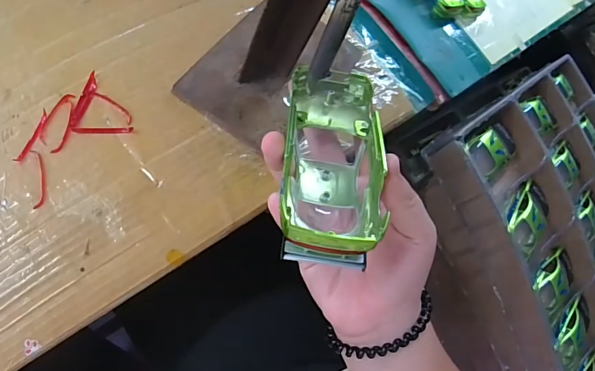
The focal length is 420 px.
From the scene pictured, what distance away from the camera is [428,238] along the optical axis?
24.5cm

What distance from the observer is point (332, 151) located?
0.286 meters

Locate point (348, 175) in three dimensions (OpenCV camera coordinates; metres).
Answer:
(0.030, -0.006, 0.248)

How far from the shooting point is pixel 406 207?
23.0 cm

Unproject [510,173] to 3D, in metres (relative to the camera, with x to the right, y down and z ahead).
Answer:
(0.269, -0.026, 0.479)

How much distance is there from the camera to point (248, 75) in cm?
31.9

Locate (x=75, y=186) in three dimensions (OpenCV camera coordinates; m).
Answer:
(-0.151, -0.004, 0.261)

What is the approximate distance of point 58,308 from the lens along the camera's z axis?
232 mm

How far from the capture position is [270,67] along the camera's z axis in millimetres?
320

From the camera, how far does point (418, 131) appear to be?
0.531m

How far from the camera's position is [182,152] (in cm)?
29.5

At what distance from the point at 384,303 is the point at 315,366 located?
0.708ft

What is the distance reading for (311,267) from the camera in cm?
26.1
